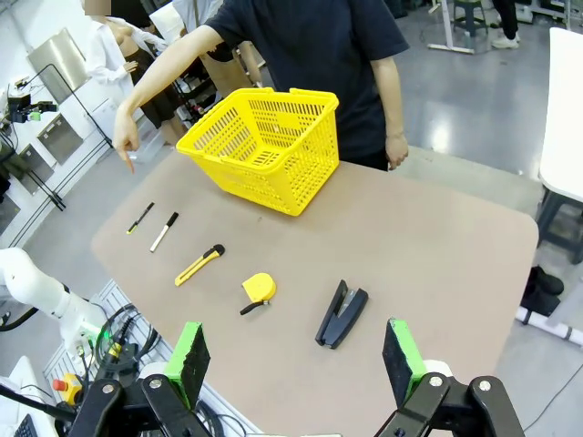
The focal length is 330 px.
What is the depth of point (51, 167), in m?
3.430
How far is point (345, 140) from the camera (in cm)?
91.7
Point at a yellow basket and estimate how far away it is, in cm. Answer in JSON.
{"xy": [266, 145], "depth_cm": 94.5}
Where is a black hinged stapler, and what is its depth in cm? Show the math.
Position in the image: (347, 305)
Edge pixels: (328, 310), (353, 323)
Apparent size = √((353 - 328)² + (323 - 310)²) = 28 px
Physical size ≈ 4.8 cm
Depth = focal length × physical size / apparent size = 330 × 4.8 / 28 = 56.6 cm
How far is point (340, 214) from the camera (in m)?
0.712
